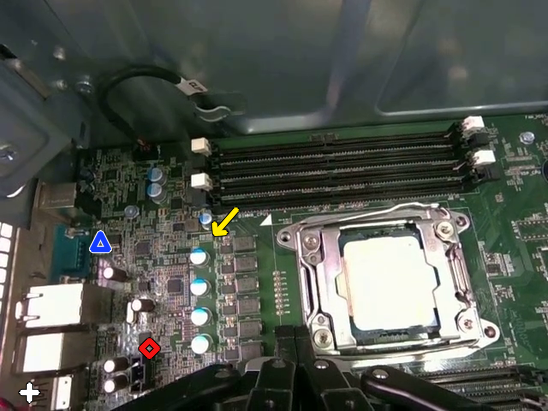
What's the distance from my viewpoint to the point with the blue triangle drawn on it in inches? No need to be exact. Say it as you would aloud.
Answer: Seven inches
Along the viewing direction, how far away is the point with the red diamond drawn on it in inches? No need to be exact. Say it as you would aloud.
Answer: Six inches
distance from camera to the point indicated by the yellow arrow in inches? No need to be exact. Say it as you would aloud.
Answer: Seven inches
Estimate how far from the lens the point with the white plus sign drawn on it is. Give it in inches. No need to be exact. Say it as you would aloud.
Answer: Six inches
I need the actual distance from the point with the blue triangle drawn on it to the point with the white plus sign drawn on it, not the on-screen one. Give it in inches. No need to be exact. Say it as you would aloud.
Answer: Three inches
